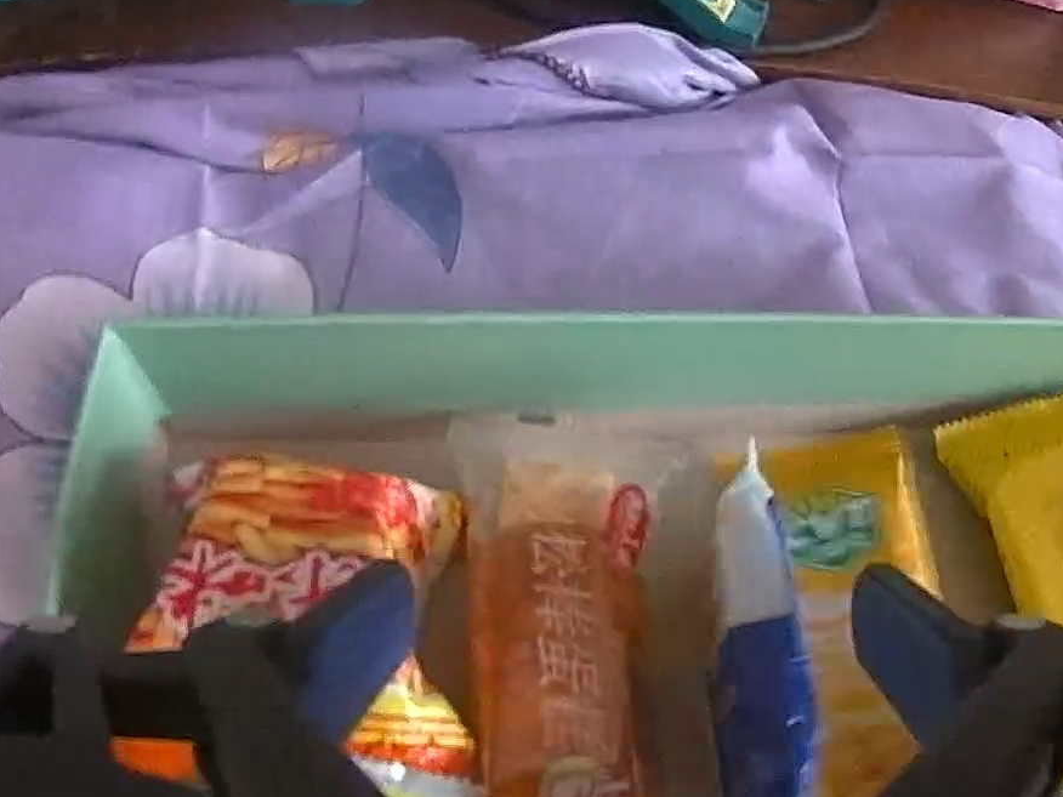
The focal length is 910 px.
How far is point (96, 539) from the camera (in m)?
0.181
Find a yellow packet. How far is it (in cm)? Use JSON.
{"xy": [1057, 502], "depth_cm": 24.4}
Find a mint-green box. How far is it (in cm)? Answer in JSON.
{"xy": [693, 347], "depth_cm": 22.9}
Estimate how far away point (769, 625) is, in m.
0.210
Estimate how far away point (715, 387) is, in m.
0.246
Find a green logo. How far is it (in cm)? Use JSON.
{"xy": [845, 539], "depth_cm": 23.9}
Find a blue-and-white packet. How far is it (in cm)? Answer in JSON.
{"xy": [760, 660], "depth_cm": 20.6}
